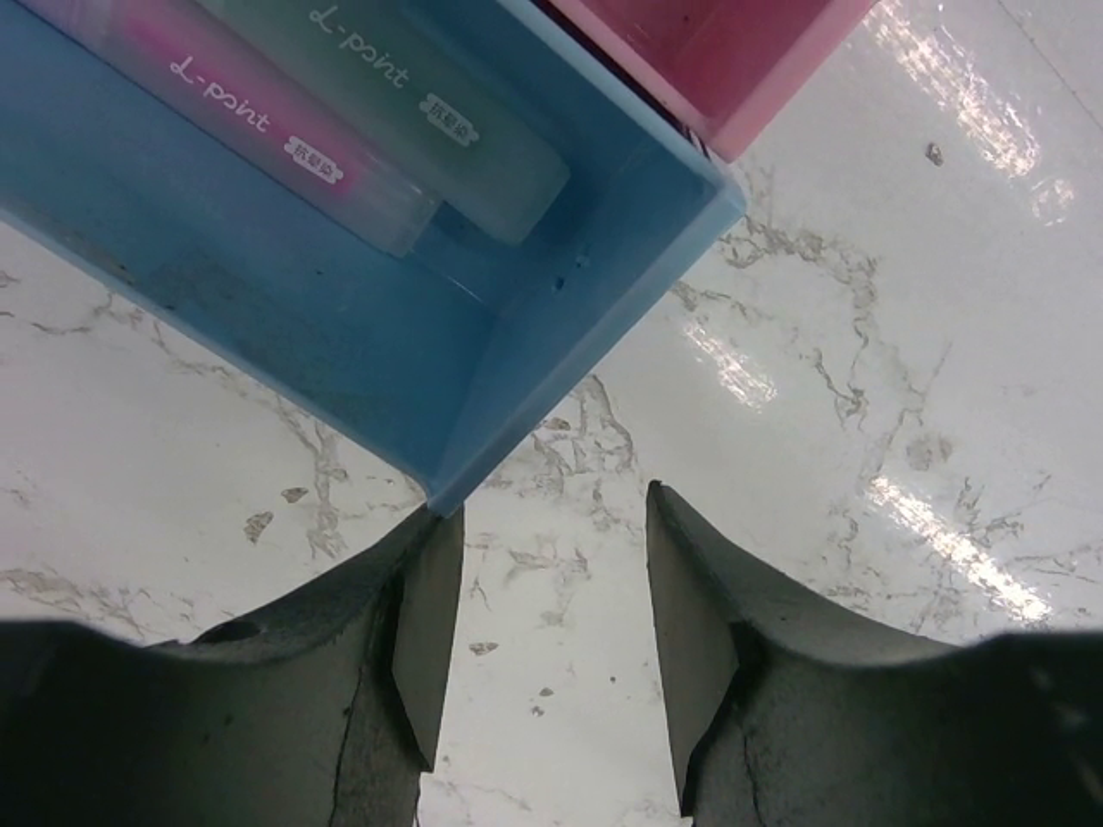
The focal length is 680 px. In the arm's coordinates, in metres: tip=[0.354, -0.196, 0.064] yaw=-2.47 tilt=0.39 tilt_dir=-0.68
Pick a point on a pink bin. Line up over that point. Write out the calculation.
Pink bin: pixel (741, 85)
Where the gripper would land: (571, 394)
Offset right in the image ≈ 0.028 m
Offset up in the image ≈ 0.084 m
Image right, in the arm's axes = (cos(yaw), sin(yaw)) = (cos(-2.47), sin(-2.47)) = (-0.783, -0.622)
Image up, in the arm's axes = (-sin(yaw), cos(yaw)) = (0.622, -0.783)
Move = offset right × image right + offset up × image up = 0.028 × (-0.783, -0.622) + 0.084 × (0.622, -0.783) = (0.030, -0.083) m
Goal = tip + move = (0.354, -0.196) + (0.030, -0.083) = (0.384, -0.279) m
Length of the move = √(0.030² + (-0.083)²) = 0.088 m
Already lined up (within 0.02 m)? 0.088 ≥ 0.02, so no
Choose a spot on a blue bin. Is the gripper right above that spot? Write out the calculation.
Blue bin: pixel (435, 354)
Where the gripper would land: (571, 394)
Offset right in the image ≈ -0.026 m
Offset up in the image ≈ 0.030 m
Image right, in the arm's axes = (cos(yaw), sin(yaw)) = (cos(-2.47), sin(-2.47)) = (-0.783, -0.622)
Image up, in the arm's axes = (-sin(yaw), cos(yaw)) = (0.622, -0.783)
Move = offset right × image right + offset up × image up = -0.026 × (-0.783, -0.622) + 0.030 × (0.622, -0.783) = (0.039, -0.007) m
Goal = tip + move = (0.354, -0.196) + (0.039, -0.007) = (0.393, -0.203) m
Length of the move = √(0.039² + (-0.007)²) = 0.040 m
Lined up (within 0.02 m)? 0.040 ≥ 0.02, so no
